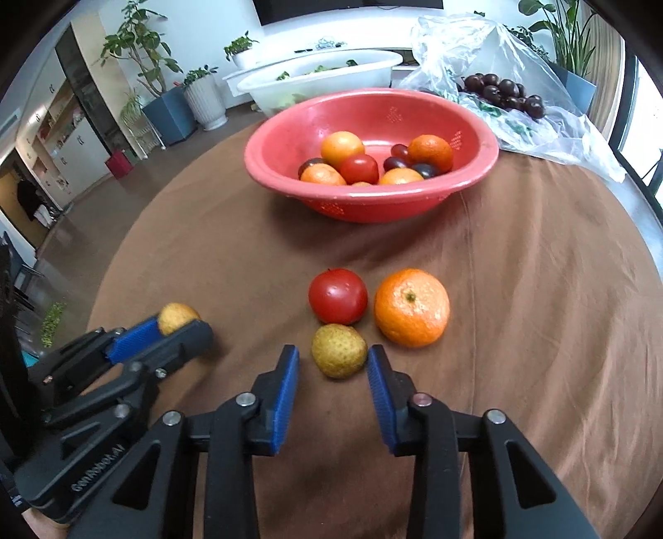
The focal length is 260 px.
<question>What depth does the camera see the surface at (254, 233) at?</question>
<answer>That's 199 millimetres.</answer>
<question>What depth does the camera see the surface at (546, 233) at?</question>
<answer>That's 151 millimetres.</answer>
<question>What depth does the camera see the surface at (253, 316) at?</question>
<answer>That's 159 millimetres.</answer>
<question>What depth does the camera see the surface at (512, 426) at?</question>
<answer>That's 58 millimetres.</answer>
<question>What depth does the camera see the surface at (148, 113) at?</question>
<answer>That's 1417 millimetres.</answer>
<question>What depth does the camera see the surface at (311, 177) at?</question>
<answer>That's 170 millimetres.</answer>
